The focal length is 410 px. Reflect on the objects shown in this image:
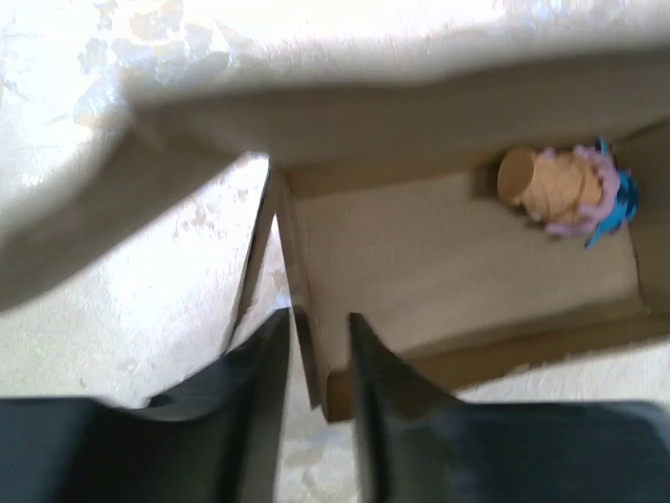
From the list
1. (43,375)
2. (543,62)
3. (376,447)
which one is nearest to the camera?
(376,447)

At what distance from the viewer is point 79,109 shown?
0.20 meters

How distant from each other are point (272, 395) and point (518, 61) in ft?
0.69

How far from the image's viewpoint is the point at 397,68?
0.21 m

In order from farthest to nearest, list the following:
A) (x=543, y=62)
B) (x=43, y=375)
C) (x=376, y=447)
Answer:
(x=543, y=62) → (x=43, y=375) → (x=376, y=447)

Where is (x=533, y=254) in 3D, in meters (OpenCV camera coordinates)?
(0.099, 0.000, 0.211)

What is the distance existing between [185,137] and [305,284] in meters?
0.10

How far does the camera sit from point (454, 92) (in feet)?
0.70

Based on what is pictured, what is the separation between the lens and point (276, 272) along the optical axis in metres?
0.20

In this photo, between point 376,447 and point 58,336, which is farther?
point 58,336

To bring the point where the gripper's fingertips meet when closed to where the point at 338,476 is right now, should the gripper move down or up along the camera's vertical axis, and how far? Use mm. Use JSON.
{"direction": "down", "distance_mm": 84}

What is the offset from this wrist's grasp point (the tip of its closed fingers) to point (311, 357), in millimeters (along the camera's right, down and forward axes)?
(-5, 19, 23)

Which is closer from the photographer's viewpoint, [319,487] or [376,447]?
[376,447]

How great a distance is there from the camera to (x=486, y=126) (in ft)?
0.69

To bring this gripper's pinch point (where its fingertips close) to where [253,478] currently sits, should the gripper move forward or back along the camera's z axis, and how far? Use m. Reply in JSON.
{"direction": "back", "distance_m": 0.064}

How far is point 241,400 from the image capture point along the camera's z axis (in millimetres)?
75

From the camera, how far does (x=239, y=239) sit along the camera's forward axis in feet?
0.66

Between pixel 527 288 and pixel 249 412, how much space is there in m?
0.17

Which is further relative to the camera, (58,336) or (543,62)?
(543,62)

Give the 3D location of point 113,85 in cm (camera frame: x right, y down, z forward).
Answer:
(-11.4, -8.5, 20.2)

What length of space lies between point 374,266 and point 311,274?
3.2cm

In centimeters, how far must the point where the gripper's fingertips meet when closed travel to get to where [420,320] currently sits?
7.5

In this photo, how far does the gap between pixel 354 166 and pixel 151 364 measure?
13.7 cm

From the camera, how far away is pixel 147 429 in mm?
41

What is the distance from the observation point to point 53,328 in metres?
0.20

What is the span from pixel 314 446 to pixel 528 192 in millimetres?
156

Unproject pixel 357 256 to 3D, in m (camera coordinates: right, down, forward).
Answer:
(0.008, 0.001, 0.205)
